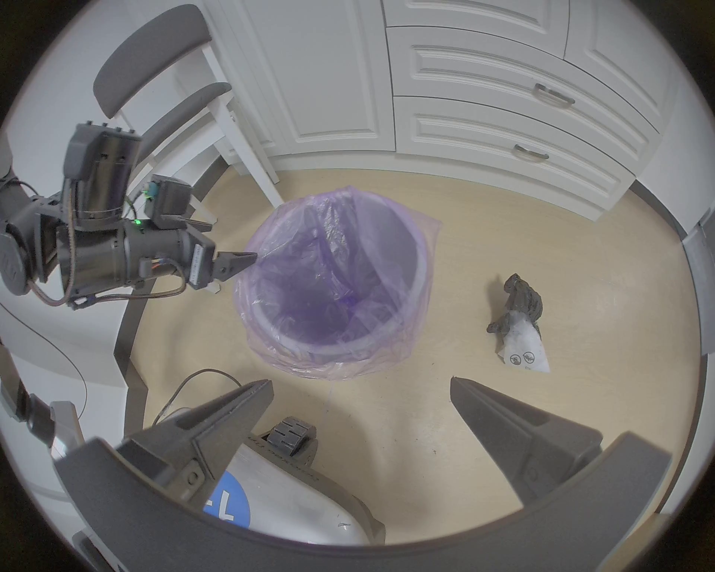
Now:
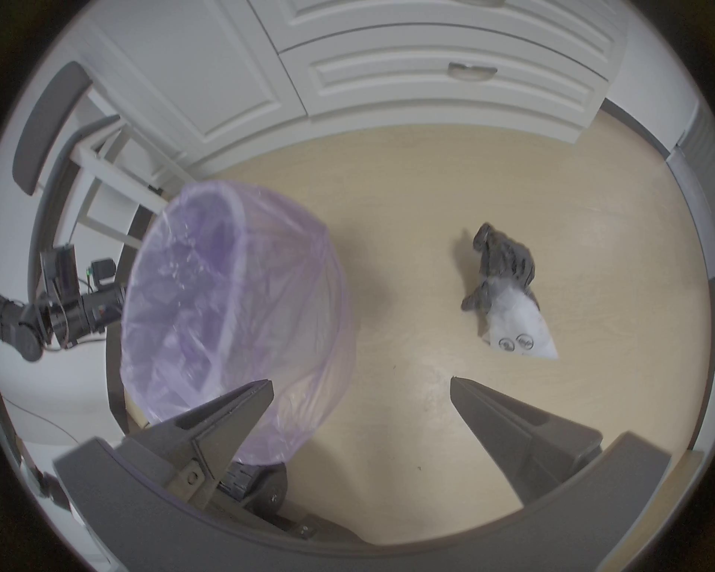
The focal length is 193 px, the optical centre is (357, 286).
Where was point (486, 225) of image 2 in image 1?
[515, 275]
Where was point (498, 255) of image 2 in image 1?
[521, 295]
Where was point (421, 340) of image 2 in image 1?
[455, 347]
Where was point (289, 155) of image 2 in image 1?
[368, 178]
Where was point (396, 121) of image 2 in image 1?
[461, 177]
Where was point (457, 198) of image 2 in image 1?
[497, 251]
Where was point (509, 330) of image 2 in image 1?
[519, 348]
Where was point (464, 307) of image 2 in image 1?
[488, 330]
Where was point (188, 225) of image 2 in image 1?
[331, 217]
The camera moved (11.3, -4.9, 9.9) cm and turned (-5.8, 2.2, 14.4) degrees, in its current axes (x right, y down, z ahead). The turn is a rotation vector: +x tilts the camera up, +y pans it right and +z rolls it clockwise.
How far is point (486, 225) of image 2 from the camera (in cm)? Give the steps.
Same point in image 1: (515, 275)
Lens distortion: too large to triangulate
Depth by eye ~ 25.0 cm
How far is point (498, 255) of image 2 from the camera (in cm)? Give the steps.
Same point in image 1: (521, 295)
Lens distortion: too large to triangulate
Depth by eye ~ 19.2 cm
